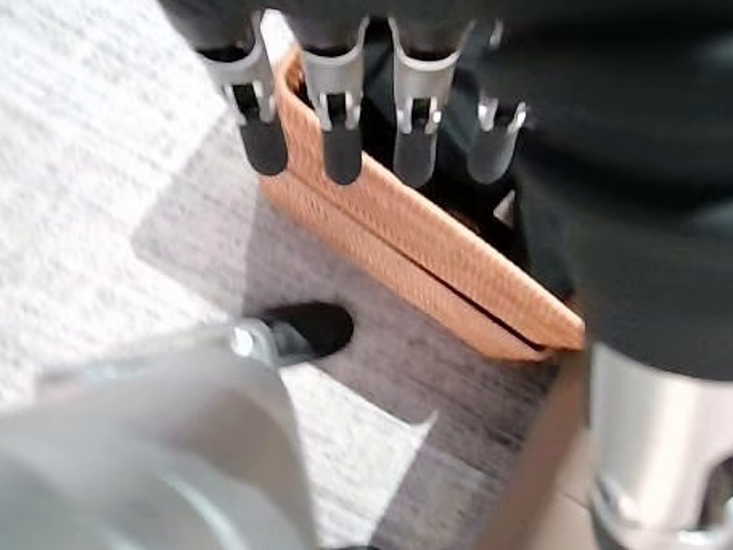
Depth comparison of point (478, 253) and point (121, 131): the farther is point (121, 131).
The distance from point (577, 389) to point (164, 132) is 21 inches.
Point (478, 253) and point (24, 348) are 19 inches apart.
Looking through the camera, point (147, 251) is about 23 inches away.
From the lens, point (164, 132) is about 24 inches away.
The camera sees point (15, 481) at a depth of 5 inches.
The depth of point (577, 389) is 18 inches.
